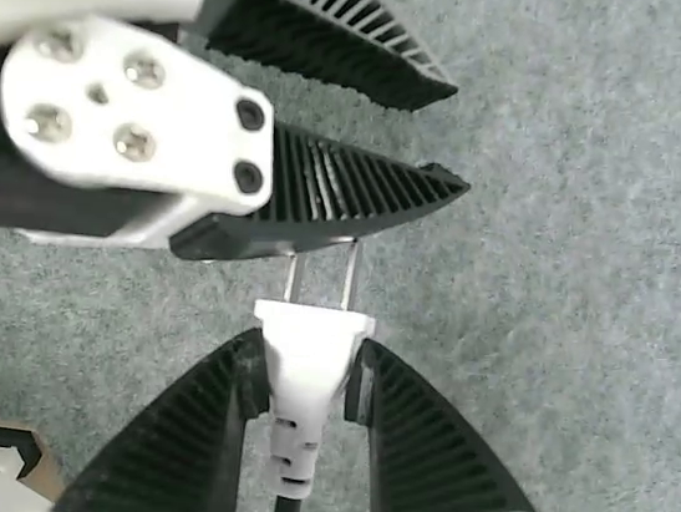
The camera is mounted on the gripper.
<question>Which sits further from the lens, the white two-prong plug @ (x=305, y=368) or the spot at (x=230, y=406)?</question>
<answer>white two-prong plug @ (x=305, y=368)</answer>
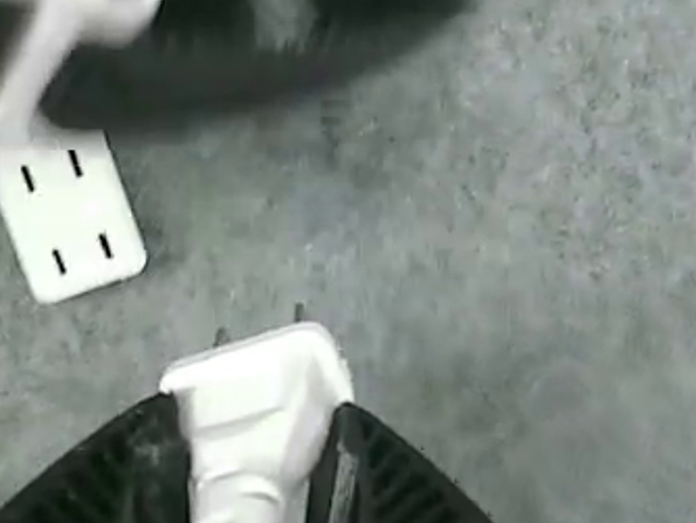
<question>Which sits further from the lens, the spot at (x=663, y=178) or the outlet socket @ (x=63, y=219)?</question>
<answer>spot at (x=663, y=178)</answer>
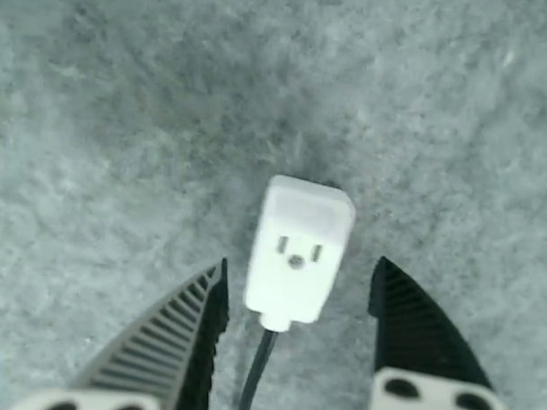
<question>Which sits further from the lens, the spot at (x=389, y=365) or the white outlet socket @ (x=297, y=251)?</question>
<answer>white outlet socket @ (x=297, y=251)</answer>
